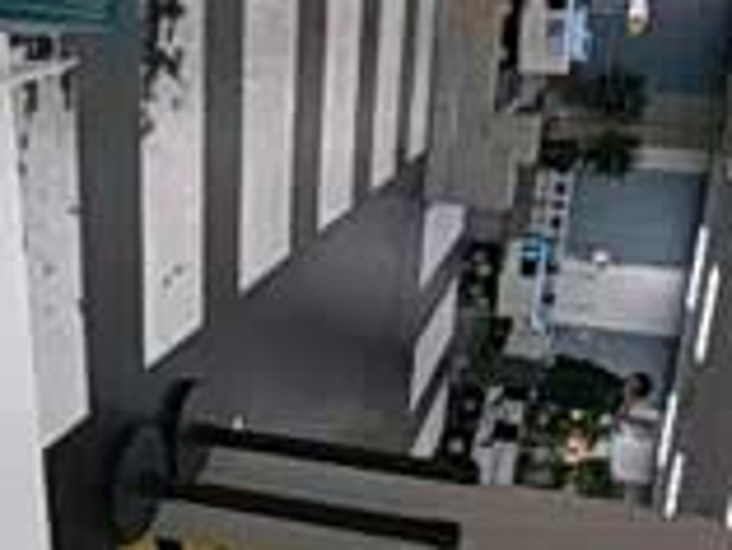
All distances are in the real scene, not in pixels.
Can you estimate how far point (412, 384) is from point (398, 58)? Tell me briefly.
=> About 268 centimeters.
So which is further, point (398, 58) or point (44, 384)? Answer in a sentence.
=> Point (398, 58) lies farther out.
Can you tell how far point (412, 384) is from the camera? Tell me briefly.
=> About 727 centimeters from the camera.
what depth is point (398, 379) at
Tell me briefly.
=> Estimated at 667 centimeters.
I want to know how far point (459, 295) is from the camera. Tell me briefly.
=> Maybe 924 centimeters.
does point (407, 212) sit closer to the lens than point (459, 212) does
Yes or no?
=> yes
